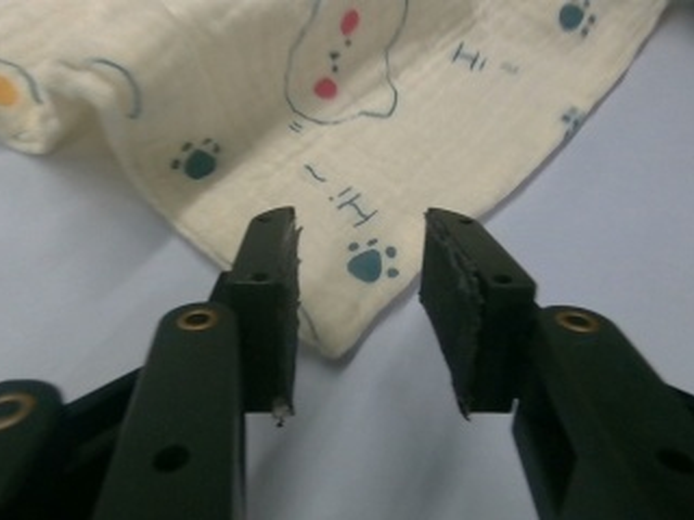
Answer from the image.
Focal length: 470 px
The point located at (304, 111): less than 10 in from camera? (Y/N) Y.
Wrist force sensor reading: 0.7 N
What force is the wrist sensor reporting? 0.7 N
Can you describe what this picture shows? A dark two-fingered gripper is positioned over the corner of a cream cloth printed with paw prints and the word "Hi".
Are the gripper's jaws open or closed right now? The gripper is open.
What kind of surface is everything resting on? A plain, pale bluish-white surface
